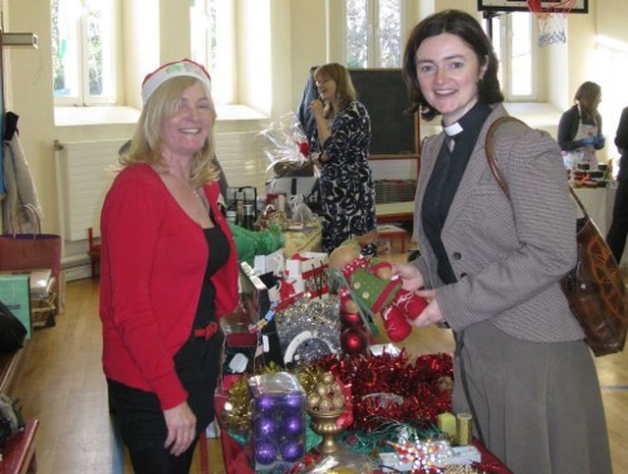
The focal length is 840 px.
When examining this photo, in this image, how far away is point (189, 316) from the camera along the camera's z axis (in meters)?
1.77

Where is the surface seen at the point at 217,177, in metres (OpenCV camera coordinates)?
(-0.24, -0.15, 2.04)

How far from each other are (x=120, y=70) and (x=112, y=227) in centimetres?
611

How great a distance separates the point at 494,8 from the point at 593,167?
5.31 feet

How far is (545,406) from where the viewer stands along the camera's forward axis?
1.63 m

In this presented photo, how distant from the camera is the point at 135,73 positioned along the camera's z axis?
7375 millimetres

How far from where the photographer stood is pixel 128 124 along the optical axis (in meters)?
7.09

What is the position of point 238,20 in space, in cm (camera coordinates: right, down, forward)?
(-75, -216, 837)

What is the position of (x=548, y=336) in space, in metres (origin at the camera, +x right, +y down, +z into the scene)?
(0.45, 0.19, 1.62)

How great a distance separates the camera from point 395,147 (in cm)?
844

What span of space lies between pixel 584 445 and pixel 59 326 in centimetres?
426

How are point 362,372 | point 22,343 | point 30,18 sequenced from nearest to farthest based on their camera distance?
1. point 362,372
2. point 22,343
3. point 30,18

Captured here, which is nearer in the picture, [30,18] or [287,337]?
[287,337]

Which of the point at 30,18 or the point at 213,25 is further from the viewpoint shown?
the point at 213,25

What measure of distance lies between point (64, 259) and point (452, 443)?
546 centimetres

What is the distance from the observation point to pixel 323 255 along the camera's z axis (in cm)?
321

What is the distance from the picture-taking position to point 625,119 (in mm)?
6055

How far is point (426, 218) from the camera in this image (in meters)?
1.75

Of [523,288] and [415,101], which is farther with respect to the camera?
[415,101]

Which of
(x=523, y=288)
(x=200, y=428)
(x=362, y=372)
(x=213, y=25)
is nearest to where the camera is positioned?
(x=523, y=288)

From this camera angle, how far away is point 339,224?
5.25m

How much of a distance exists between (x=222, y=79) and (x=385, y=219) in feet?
7.04

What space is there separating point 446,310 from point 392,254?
602cm
